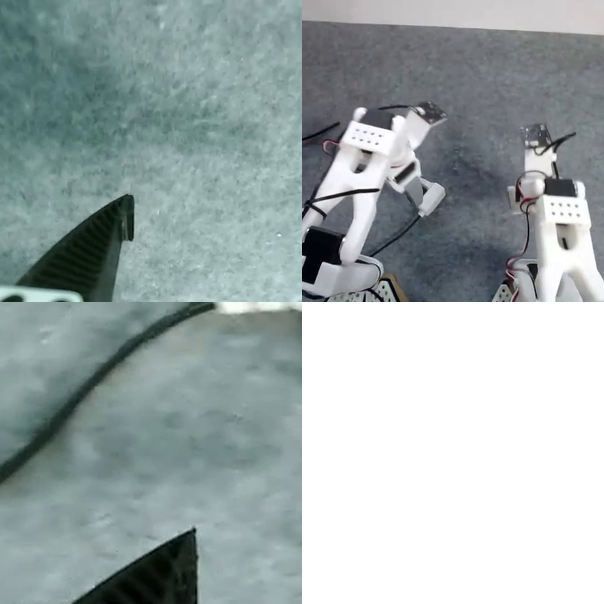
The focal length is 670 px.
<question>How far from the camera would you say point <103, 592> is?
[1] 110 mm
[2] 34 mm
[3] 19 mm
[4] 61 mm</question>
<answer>[1]</answer>
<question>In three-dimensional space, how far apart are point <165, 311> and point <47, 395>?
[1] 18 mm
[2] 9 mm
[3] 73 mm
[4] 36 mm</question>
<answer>[4]</answer>
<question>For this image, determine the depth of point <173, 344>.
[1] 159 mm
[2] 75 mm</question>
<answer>[1]</answer>
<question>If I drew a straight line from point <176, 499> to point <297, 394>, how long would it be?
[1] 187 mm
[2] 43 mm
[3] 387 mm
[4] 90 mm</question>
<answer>[2]</answer>
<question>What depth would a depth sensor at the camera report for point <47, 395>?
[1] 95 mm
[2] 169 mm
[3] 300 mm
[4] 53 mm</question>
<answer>[2]</answer>
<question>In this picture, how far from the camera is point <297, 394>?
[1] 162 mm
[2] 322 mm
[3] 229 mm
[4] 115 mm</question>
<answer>[1]</answer>
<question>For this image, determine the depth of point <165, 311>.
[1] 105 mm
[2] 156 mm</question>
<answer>[2]</answer>
